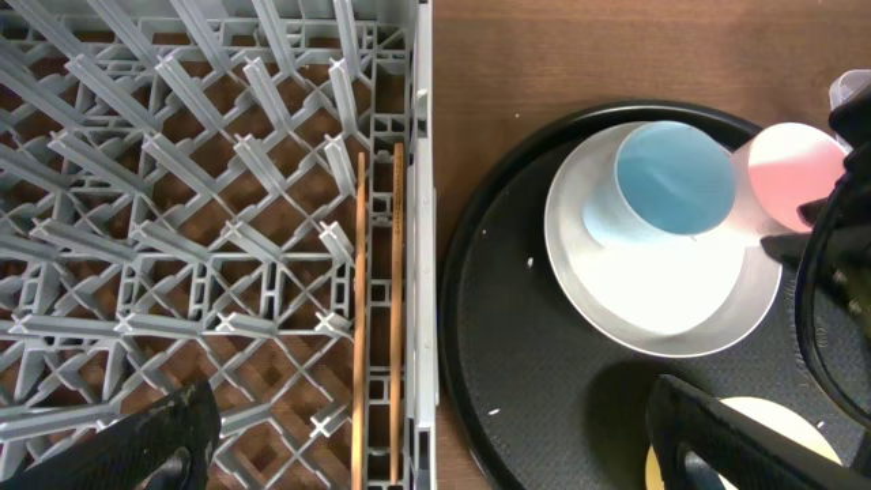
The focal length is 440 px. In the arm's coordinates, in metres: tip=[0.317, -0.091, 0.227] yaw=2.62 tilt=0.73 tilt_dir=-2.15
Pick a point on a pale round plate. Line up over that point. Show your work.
Pale round plate: at (675, 298)
Spot straight below the gripper: (419, 383)
Error right in the picture ≈ 0.201 m
Error up in the picture ≈ 0.062 m
Picture right, in the arm's axes = (cos(yaw), sin(yaw)) = (cos(2.62), sin(2.62)) = (-0.867, 0.498)
Picture up, in the arm's axes = (-sin(yaw), cos(yaw)) = (-0.498, -0.867)
Move = error right × picture right + error up × picture up = 0.201 × (-0.867, 0.498) + 0.062 × (-0.498, -0.867) = (-0.205, 0.046) m
New position = tip + move = (0.317, -0.091) + (-0.205, 0.046) = (0.112, -0.045) m
Length of the move = √((-0.205)² + 0.046²) = 0.210 m
Lined up before the move (within 0.02 m)? 0.210 ≥ 0.02, so no
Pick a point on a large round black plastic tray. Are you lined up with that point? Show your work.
Large round black plastic tray: at (549, 387)
Spot straight below the gripper: (419, 383)
Error right in the picture ≈ 0.098 m
Error up in the picture ≈ -0.005 m
Picture right, in the arm's axes = (cos(yaw), sin(yaw)) = (cos(2.62), sin(2.62)) = (-0.867, 0.498)
Picture up, in the arm's axes = (-sin(yaw), cos(yaw)) = (-0.498, -0.867)
Move = error right × picture right + error up × picture up = 0.098 × (-0.867, 0.498) + (-0.005) × (-0.498, -0.867) = (-0.082, 0.053) m
New position = tip + move = (0.317, -0.091) + (-0.082, 0.053) = (0.235, -0.038) m
Length of the move = √((-0.082)² + 0.053²) = 0.098 m
Lined up (within 0.02 m)? 0.098 ≥ 0.02, so no
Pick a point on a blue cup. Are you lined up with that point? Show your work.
Blue cup: at (660, 202)
Spot straight below the gripper: (419, 383)
Error right in the picture ≈ 0.155 m
Error up in the picture ≈ 0.113 m
Picture right, in the arm's axes = (cos(yaw), sin(yaw)) = (cos(2.62), sin(2.62)) = (-0.867, 0.498)
Picture up, in the arm's axes = (-sin(yaw), cos(yaw)) = (-0.498, -0.867)
Move = error right × picture right + error up × picture up = 0.155 × (-0.867, 0.498) + 0.113 × (-0.498, -0.867) = (-0.191, -0.021) m
New position = tip + move = (0.317, -0.091) + (-0.191, -0.021) = (0.126, -0.112) m
Length of the move = √((-0.191)² + (-0.021)²) = 0.192 m
Lined up (within 0.02 m)? 0.192 ≥ 0.02, so no
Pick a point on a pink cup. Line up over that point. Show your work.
Pink cup: at (787, 164)
Spot straight below the gripper: (419, 383)
Error right in the picture ≈ 0.233 m
Error up in the picture ≈ 0.136 m
Picture right, in the arm's axes = (cos(yaw), sin(yaw)) = (cos(2.62), sin(2.62)) = (-0.867, 0.498)
Picture up, in the arm's axes = (-sin(yaw), cos(yaw)) = (-0.498, -0.867)
Move = error right × picture right + error up × picture up = 0.233 × (-0.867, 0.498) + 0.136 × (-0.498, -0.867) = (-0.270, -0.002) m
New position = tip + move = (0.317, -0.091) + (-0.270, -0.002) = (0.047, -0.093) m
Length of the move = √((-0.270)² + (-0.002)²) = 0.270 m
Lined up before the move (within 0.02 m)? 0.270 ≥ 0.02, so no
